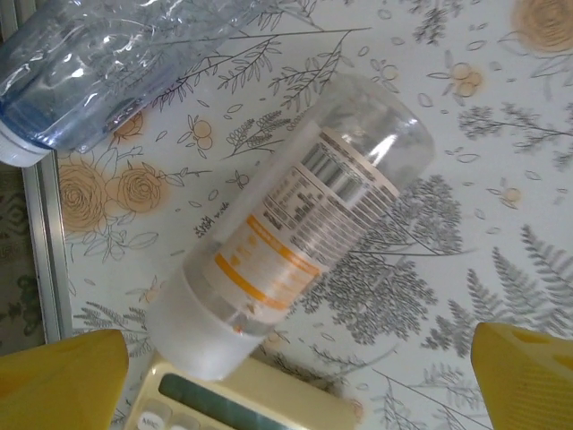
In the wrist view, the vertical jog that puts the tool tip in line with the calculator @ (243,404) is 10.9 centimeters down.
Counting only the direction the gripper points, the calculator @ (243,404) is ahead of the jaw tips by 6.0 centimeters.
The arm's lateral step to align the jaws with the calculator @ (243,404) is 2.8 centimeters to the left.
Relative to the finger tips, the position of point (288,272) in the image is higher.
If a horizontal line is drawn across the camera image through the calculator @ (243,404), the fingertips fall above it.
